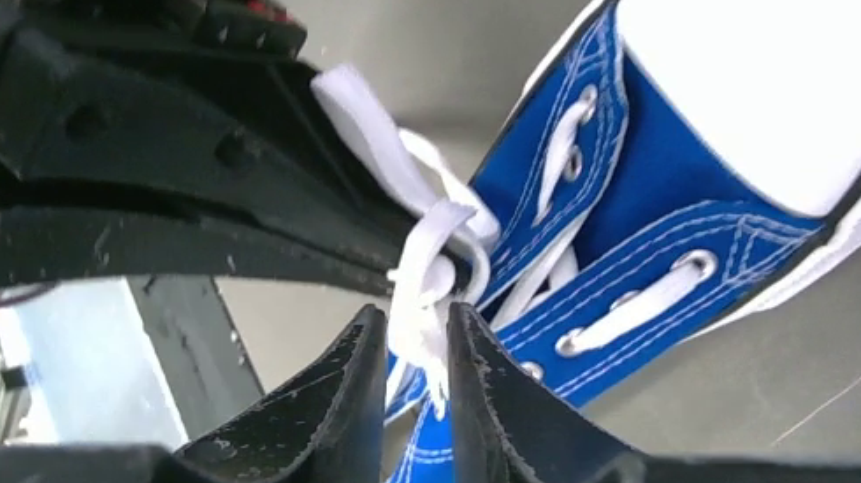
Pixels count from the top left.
[INFO] the shoe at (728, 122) ahead of fingertips along the approach axis: 3.1 centimetres
[INFO] the shoe side relative to gripper (left/right): Right
